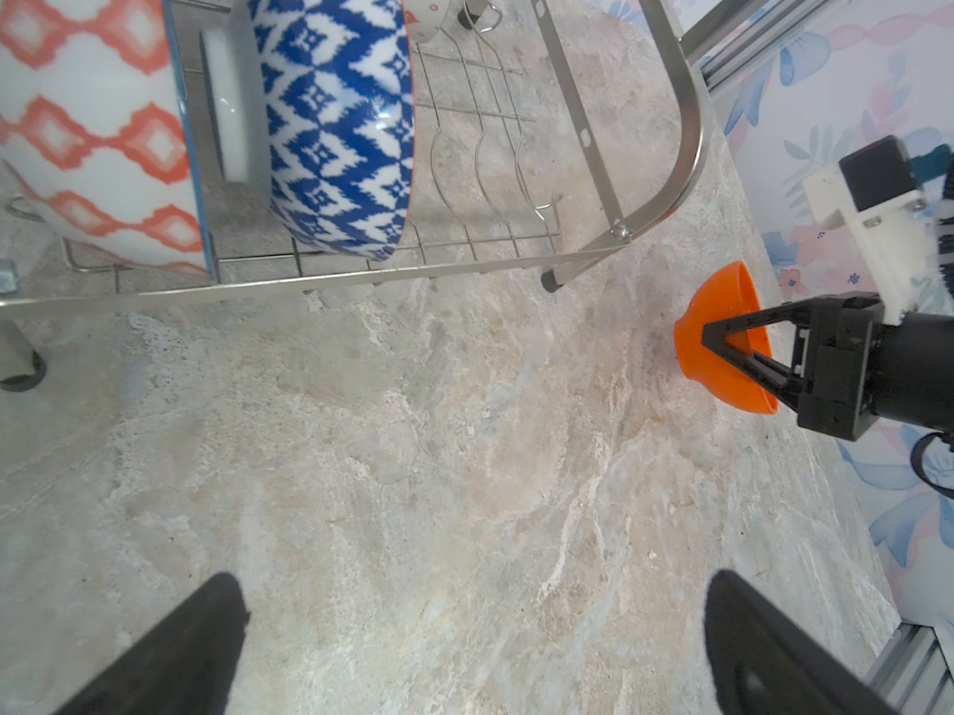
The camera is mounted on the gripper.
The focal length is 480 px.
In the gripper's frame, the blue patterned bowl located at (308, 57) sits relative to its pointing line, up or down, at three inches up.
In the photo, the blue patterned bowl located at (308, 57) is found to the left of the gripper.
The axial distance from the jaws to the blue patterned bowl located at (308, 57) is four inches.
